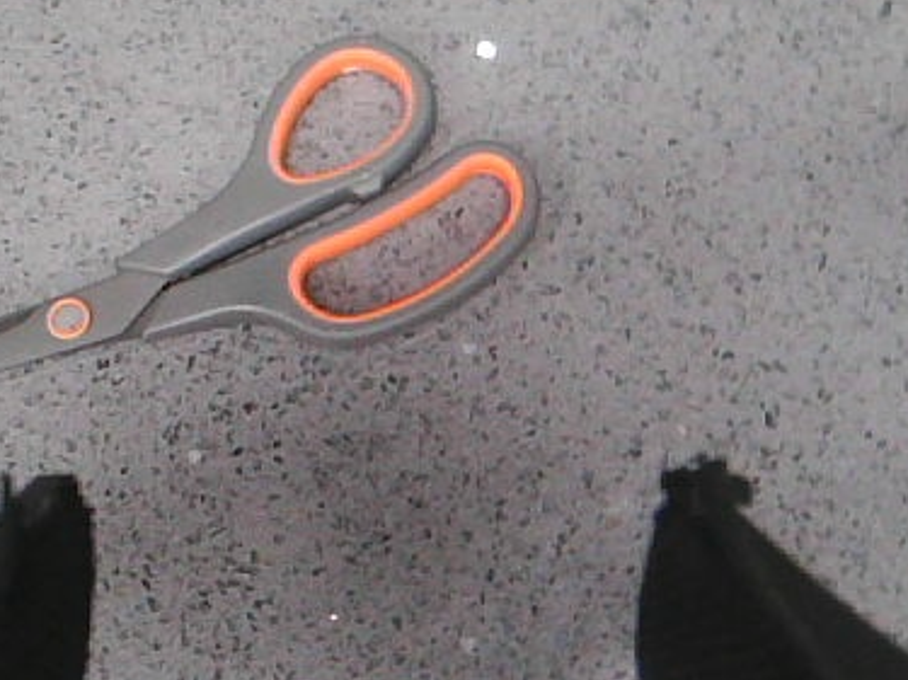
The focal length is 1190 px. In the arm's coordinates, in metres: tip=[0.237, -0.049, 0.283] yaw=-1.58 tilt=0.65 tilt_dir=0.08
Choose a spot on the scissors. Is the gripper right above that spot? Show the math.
Scissors: at (170, 286)
Spot straight below the gripper: (396, 576)
Gap right in the image ≈ -0.058 m
Gap up in the image ≈ 0.067 m
Image right, in the arm's axes = (cos(yaw), sin(yaw)) = (cos(-1.58), sin(-1.58)) = (-0.009, -1.000)
Image up, in the arm's axes = (-sin(yaw), cos(yaw)) = (1.000, -0.009)
Move = gap right × image right + gap up × image up = -0.058 × (-0.009, -1.000) + 0.067 × (1.000, -0.009) = (0.068, 0.057) m
Target = tip + move = (0.237, -0.049) + (0.068, 0.057) = (0.305, 0.008) m
Length of the move = √(0.068² + 0.057²) = 0.089 m
Lined up (within 0.02 m)? 0.089 ≥ 0.02, so no
